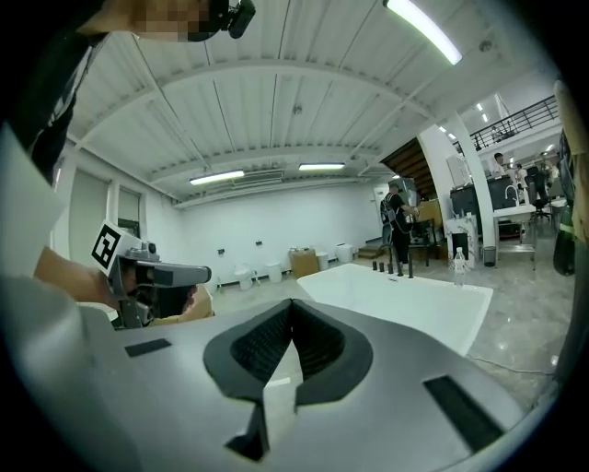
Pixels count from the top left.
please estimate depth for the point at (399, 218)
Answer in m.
Seen from the camera, the point at (399, 218) lies at a depth of 2.252 m.
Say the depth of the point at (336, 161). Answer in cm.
The z-distance from the camera to the point at (336, 161) is 356.4 cm.
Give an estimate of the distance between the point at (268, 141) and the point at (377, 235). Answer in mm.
As the crow flies, the point at (268, 141) to the point at (377, 235) is 4733 mm.
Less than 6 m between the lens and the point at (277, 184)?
yes
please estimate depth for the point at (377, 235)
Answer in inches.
The camera is separated from the point at (377, 235) by 188.4 in.
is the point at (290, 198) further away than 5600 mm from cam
no
